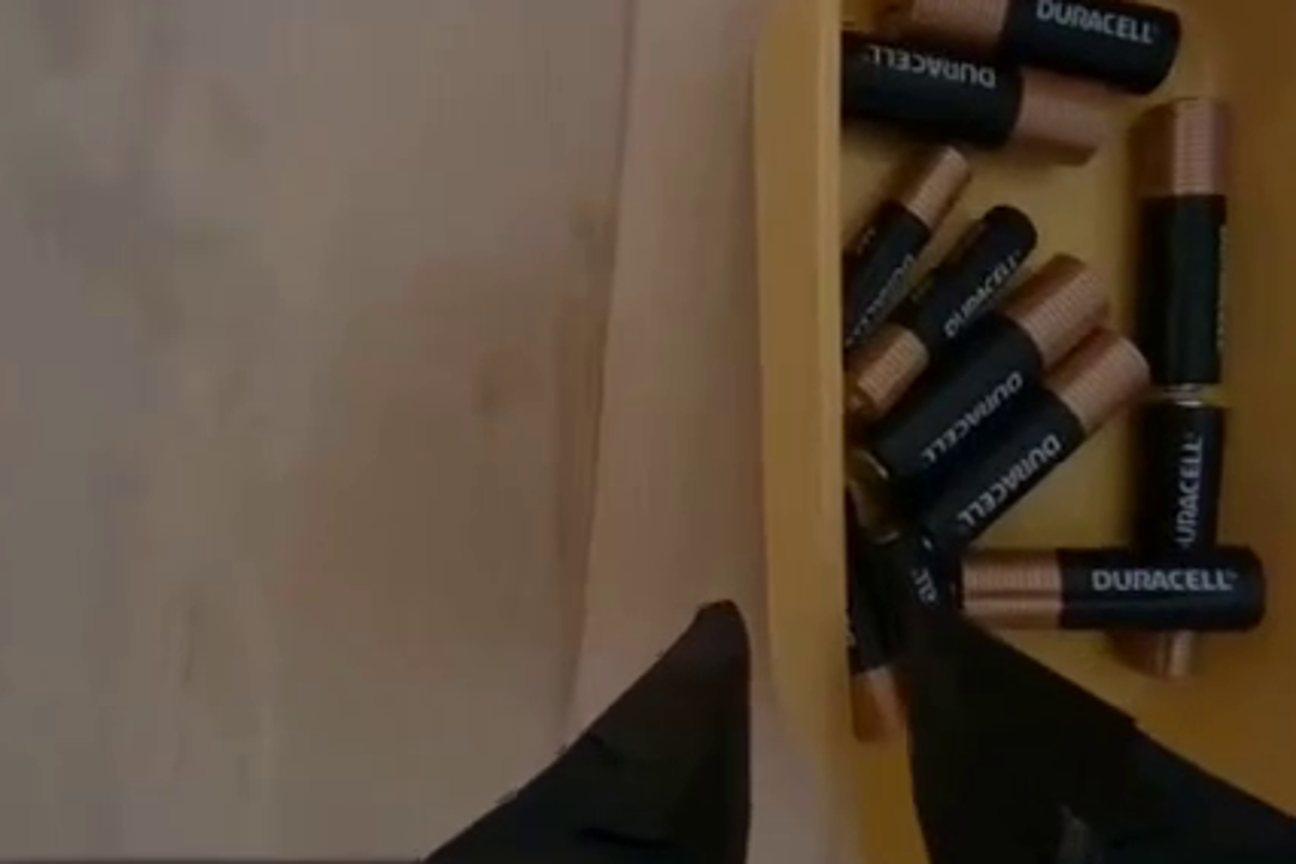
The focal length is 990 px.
### What's the span of the dark battery located at (1114, 585) along its longest direction? Measure in cm. No need to be exact. Say it as you would aloud.
Five centimetres

### Find the depth of the dark battery located at (1114, 585). Measure in cm. No need to be exact. Say it as you would aloud.
Sixteen centimetres

